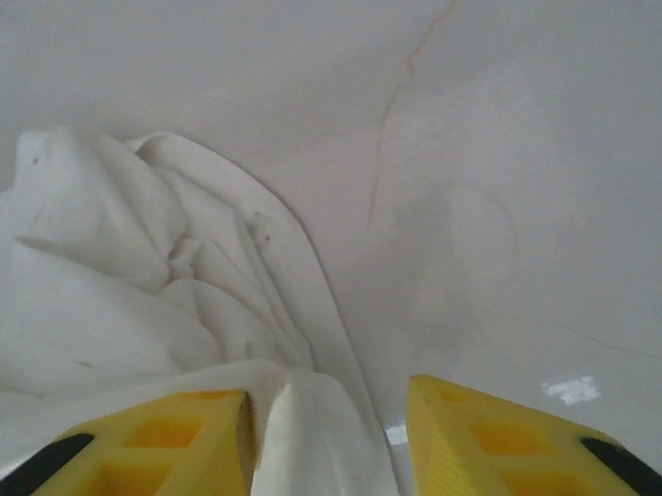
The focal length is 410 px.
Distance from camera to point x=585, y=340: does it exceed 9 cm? yes
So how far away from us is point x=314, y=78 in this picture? 20.6 cm
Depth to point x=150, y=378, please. 13.4 cm
